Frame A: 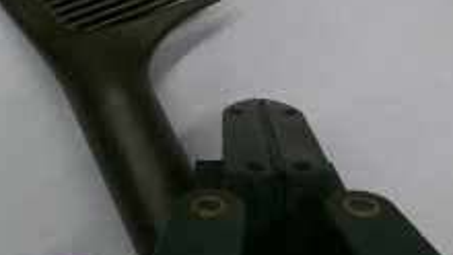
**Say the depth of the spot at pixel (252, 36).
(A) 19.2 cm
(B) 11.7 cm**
B

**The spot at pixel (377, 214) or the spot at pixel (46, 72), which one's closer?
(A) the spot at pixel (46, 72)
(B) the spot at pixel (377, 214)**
B

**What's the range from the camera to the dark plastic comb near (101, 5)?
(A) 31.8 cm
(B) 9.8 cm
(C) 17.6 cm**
B

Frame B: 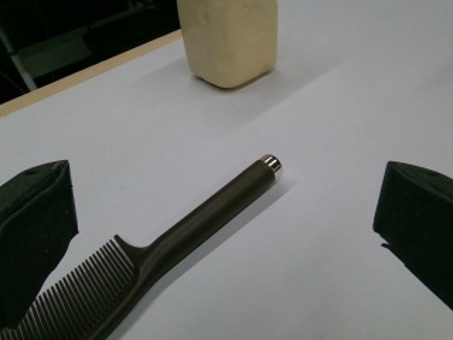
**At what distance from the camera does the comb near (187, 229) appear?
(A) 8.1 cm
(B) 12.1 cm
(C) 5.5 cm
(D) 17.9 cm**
D

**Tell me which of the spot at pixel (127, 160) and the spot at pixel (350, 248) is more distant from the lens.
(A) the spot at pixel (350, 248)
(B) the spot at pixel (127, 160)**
B

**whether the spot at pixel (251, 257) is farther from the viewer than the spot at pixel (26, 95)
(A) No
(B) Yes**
A

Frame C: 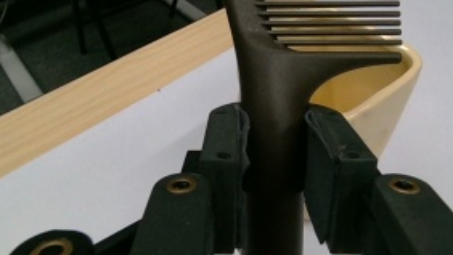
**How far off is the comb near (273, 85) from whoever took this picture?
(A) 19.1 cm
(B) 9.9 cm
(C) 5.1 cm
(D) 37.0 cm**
B

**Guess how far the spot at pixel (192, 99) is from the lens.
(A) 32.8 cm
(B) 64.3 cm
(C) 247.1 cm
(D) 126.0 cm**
A

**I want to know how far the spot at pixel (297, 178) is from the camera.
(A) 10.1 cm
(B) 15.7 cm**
A

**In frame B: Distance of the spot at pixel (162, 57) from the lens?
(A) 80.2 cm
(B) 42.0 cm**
B

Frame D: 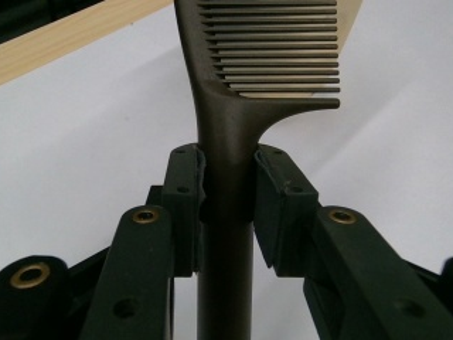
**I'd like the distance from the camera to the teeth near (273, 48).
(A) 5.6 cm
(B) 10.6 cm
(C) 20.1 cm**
B

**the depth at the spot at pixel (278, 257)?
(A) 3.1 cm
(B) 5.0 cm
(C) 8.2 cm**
C

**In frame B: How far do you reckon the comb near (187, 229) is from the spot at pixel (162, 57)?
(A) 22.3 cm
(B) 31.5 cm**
B

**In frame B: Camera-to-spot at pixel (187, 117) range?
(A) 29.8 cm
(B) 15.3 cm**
A

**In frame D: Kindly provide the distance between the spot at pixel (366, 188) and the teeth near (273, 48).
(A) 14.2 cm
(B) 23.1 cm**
A

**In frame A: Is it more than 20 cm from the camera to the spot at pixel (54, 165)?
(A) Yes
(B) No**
B

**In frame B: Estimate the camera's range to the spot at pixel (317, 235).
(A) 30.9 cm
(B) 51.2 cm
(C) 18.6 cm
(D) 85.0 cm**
C

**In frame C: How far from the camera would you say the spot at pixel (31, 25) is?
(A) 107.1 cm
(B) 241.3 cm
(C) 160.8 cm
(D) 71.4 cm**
C

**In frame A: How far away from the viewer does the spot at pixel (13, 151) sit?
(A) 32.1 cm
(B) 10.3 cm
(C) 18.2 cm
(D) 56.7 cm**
B

